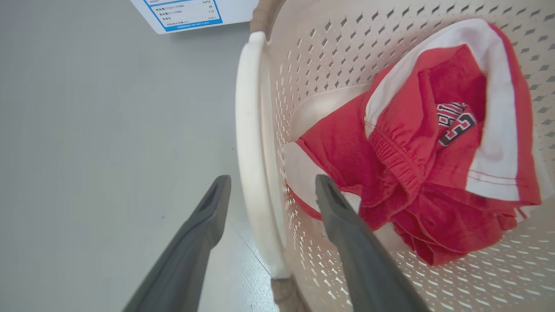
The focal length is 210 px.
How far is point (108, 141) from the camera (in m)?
0.279
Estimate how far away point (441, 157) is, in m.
0.166
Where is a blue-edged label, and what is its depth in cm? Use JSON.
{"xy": [182, 14], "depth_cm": 22.8}
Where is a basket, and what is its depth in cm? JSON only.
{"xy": [324, 42], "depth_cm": 17.2}
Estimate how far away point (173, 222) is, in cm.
24.8
